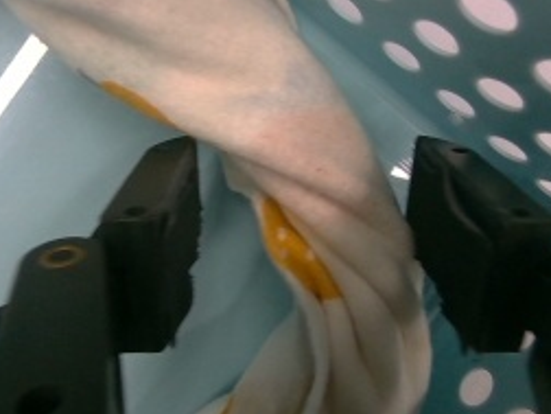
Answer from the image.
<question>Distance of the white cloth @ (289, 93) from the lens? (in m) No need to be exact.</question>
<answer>0.08 m</answer>
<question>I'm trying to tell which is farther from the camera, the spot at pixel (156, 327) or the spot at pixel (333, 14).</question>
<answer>The spot at pixel (333, 14)</answer>
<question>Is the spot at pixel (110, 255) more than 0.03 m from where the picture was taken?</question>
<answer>Yep</answer>
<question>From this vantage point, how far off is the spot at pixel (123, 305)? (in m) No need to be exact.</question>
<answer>0.07 m</answer>
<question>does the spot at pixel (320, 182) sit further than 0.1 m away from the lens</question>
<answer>Nope</answer>
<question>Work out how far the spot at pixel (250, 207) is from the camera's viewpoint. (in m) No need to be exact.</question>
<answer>0.12 m</answer>
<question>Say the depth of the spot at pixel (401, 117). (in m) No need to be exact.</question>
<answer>0.12 m</answer>
